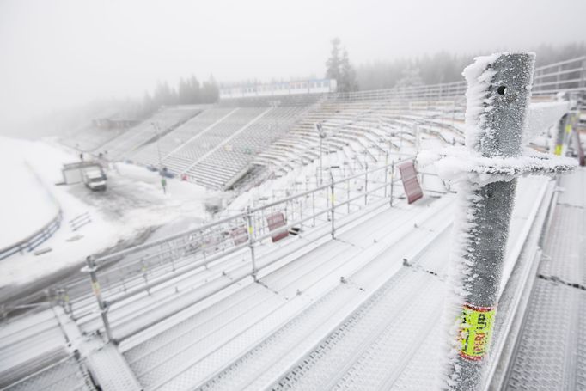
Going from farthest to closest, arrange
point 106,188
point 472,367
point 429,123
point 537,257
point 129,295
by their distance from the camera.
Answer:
point 106,188 > point 429,123 > point 537,257 > point 129,295 > point 472,367

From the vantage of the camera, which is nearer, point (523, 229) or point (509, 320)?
point (509, 320)

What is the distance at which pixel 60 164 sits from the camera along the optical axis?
4222 centimetres

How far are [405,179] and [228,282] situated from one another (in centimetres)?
416

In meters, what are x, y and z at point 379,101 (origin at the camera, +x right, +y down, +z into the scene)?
(7.56, -8.20, 25.80)

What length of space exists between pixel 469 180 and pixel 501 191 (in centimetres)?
16

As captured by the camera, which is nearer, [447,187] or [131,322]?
[131,322]

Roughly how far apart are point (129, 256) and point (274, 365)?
13012mm

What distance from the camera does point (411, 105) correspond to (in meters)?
19.0

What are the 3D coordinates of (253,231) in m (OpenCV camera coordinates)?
(-0.52, 0.47, 3.81)

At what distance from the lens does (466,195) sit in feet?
3.34

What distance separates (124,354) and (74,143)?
8186cm

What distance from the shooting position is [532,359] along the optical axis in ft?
7.26

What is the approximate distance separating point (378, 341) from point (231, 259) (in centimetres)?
301

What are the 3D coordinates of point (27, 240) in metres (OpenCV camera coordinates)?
(-13.60, 2.29, 15.08)

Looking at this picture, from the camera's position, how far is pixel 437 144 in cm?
919

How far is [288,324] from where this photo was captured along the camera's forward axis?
2756 mm

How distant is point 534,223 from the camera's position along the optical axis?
4.01m

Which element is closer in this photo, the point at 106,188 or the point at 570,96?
the point at 570,96

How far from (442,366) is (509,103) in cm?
108

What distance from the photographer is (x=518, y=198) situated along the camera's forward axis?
5.04 meters

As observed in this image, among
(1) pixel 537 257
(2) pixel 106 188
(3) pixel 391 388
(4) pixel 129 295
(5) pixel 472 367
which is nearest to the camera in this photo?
(5) pixel 472 367

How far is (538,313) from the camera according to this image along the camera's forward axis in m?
2.66
